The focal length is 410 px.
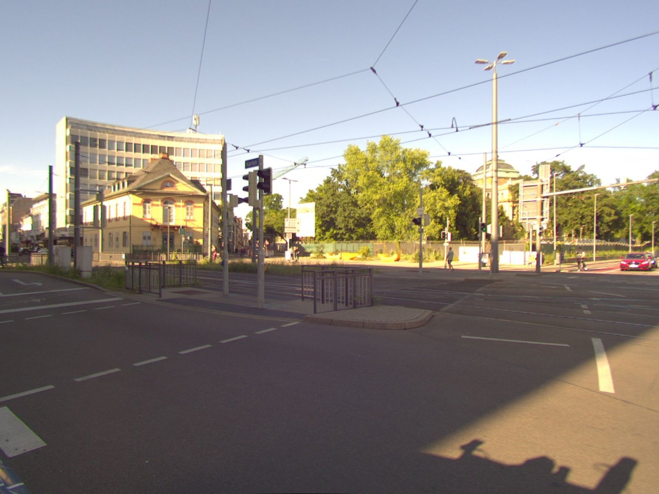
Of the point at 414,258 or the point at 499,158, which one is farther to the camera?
the point at 414,258

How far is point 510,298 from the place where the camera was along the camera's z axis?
12082 millimetres

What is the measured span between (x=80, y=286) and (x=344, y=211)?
64.8 metres

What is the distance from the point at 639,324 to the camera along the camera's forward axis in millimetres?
8091

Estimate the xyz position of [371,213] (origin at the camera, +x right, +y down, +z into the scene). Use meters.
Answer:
(7.47, -5.85, 73.98)

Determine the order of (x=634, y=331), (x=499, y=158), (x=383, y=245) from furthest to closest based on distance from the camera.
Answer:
(x=383, y=245)
(x=499, y=158)
(x=634, y=331)

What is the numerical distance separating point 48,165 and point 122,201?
3332 centimetres

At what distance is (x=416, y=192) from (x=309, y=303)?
69.8m

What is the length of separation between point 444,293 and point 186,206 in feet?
166

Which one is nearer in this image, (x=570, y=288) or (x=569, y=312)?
(x=569, y=312)

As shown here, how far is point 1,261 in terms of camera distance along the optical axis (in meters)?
25.9

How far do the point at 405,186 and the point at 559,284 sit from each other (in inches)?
2261

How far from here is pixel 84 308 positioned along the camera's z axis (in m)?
8.88

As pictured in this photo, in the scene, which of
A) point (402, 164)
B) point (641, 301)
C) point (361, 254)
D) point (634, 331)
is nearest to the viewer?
point (634, 331)

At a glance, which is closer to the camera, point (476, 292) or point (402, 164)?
point (476, 292)

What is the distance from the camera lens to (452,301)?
11.2 meters

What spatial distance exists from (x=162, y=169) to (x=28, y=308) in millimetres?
54326

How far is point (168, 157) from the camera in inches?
2420

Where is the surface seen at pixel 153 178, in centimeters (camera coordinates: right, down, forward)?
(-2390, -910, 5457)

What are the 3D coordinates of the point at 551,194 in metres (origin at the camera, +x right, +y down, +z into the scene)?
(14.60, -3.39, 27.92)

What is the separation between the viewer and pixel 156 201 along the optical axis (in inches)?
2174

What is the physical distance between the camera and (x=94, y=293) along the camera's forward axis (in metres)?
11.5

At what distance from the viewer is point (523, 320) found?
8468mm
